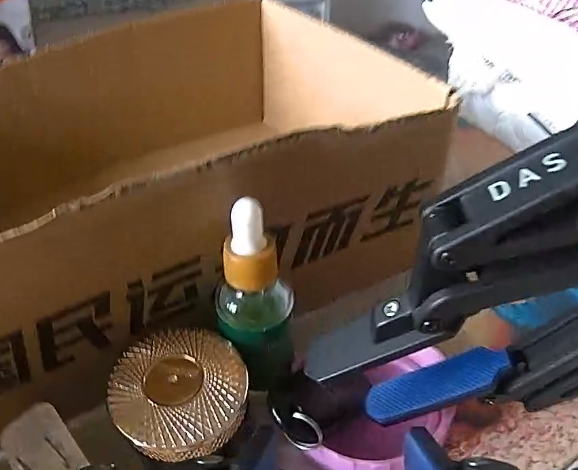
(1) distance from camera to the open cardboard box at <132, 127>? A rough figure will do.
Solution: 39 centimetres
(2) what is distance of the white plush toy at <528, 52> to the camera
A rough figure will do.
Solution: 54 centimetres
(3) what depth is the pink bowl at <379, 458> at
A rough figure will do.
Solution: 20 centimetres
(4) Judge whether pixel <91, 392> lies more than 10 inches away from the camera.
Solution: no
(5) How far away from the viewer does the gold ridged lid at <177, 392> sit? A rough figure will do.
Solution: 19 centimetres
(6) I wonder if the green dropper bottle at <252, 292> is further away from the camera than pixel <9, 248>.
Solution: yes
